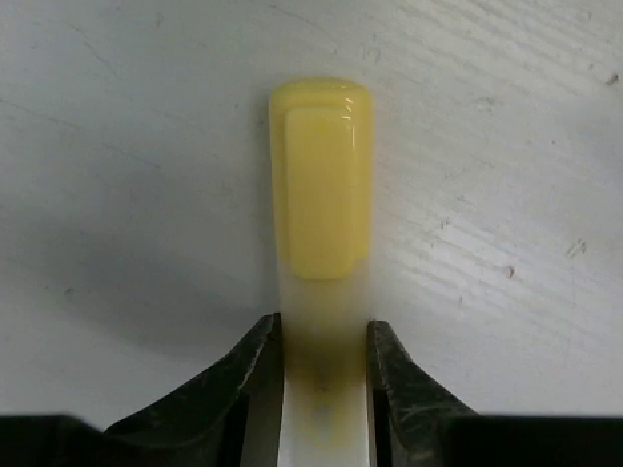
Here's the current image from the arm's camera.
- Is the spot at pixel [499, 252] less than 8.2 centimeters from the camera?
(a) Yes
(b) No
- b
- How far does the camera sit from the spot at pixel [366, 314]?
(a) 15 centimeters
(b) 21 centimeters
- a
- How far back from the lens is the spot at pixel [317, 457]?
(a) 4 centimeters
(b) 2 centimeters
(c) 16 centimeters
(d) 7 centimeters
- c
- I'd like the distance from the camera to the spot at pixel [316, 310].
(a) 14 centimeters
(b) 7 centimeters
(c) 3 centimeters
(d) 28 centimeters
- a
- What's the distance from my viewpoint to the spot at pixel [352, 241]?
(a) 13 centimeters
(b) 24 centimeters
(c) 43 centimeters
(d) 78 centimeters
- a
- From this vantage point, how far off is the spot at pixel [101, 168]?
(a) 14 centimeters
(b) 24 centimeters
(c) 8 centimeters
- a
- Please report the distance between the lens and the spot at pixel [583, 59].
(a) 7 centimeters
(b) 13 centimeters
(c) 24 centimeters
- b
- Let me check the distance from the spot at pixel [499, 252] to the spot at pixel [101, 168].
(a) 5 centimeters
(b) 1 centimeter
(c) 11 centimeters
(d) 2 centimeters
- c
